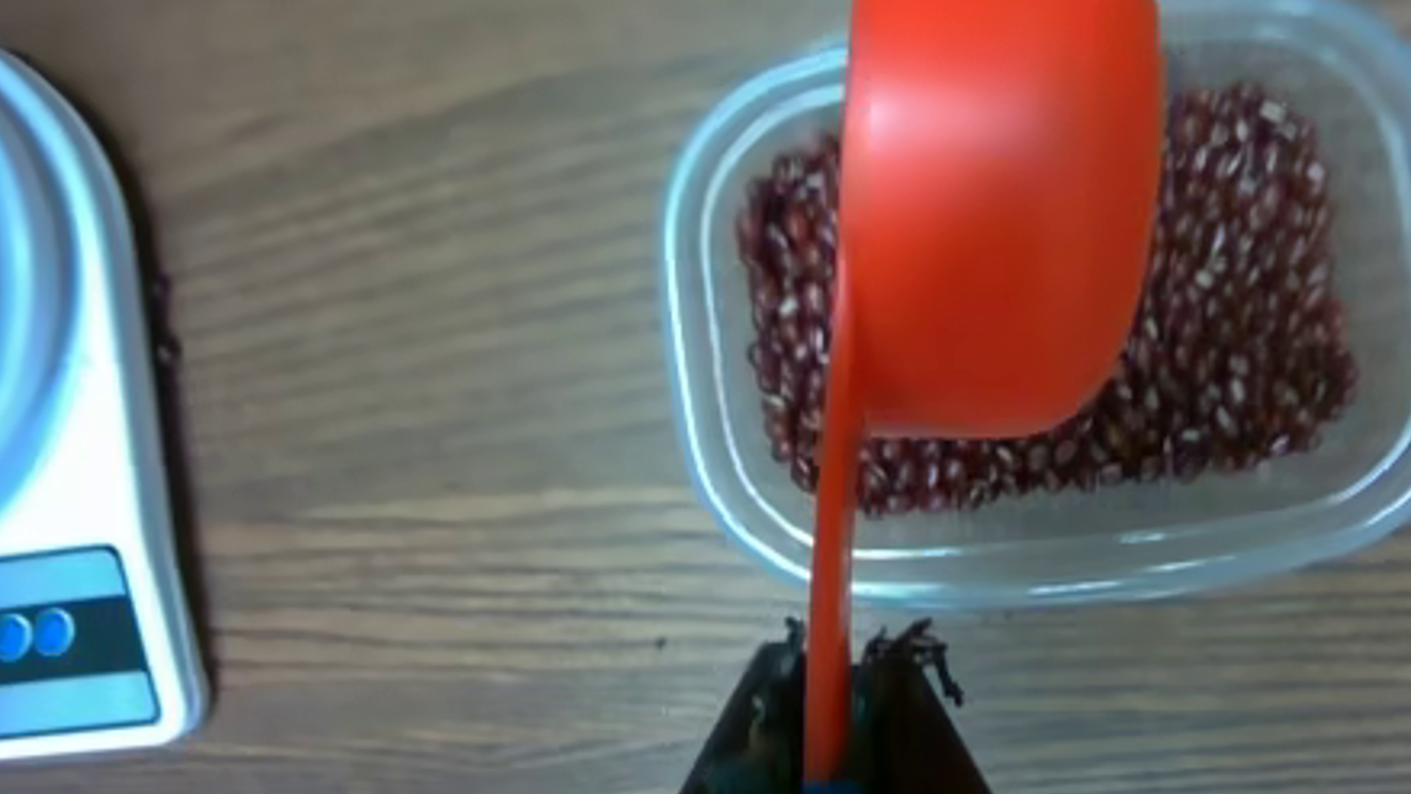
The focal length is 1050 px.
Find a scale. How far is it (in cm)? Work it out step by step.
Location: (17, 618)
Opposite edges: (25, 69), (25, 757)
Apparent size = 757 - 69 = 688 px
Real size ≈ 20.3 cm
Distance from the camera = focal length · real size / apparent size = 1050 · 20.3 / 688 = 31.0 cm
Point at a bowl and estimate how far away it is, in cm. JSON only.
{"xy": [1274, 49], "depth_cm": 21.1}
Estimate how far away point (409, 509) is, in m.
0.305
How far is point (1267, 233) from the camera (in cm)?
24.0
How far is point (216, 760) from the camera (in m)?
0.316
